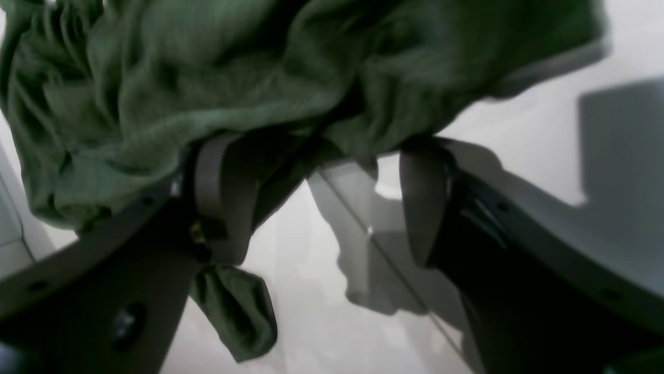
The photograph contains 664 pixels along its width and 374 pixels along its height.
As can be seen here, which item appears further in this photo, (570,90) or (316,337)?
(316,337)

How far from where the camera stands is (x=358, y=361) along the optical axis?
0.158 metres

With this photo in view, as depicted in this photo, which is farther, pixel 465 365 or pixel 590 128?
pixel 465 365

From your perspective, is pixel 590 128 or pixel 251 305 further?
pixel 251 305

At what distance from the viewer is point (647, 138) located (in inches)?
3.12

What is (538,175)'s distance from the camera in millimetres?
91

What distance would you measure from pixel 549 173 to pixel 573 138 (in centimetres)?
1.1

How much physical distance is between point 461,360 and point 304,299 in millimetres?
78

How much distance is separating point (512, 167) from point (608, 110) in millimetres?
27

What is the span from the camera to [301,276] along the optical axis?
0.527 feet

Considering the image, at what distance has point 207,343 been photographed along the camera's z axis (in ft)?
0.777

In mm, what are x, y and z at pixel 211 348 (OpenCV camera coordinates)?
(-93, 125, 236)

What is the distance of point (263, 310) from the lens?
0.173m

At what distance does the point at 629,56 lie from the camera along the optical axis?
77 mm

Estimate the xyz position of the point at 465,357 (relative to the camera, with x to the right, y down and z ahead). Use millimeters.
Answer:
(54, 69, 126)

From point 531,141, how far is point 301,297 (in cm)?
12.9

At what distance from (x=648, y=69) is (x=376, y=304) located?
121 mm

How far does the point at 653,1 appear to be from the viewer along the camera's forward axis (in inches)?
2.82

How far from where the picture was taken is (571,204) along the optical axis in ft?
0.299

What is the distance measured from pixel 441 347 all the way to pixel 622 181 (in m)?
0.089

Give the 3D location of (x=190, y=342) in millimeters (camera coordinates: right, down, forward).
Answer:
(-117, 128, 251)
